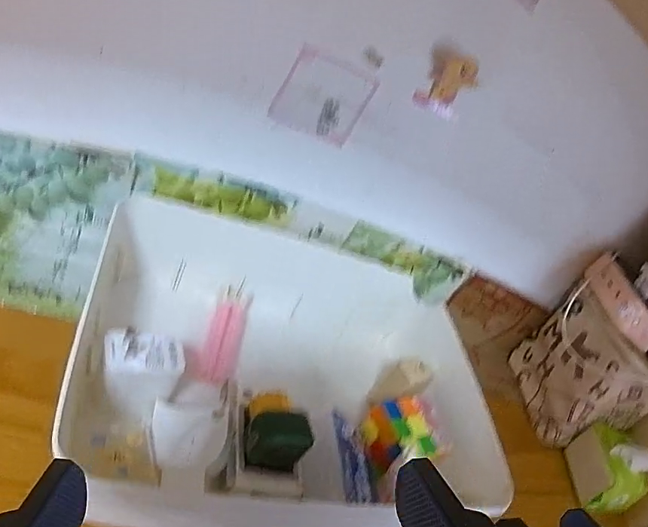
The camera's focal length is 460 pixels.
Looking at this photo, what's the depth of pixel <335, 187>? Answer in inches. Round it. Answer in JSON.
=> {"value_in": 17}
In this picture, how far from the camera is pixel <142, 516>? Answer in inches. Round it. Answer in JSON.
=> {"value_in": 8}
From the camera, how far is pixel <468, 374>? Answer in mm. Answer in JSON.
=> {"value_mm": 384}
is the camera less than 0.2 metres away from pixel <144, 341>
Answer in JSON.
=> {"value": false}
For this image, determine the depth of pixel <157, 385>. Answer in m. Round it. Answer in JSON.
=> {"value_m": 0.27}
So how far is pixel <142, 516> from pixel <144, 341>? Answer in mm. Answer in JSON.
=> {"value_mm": 116}
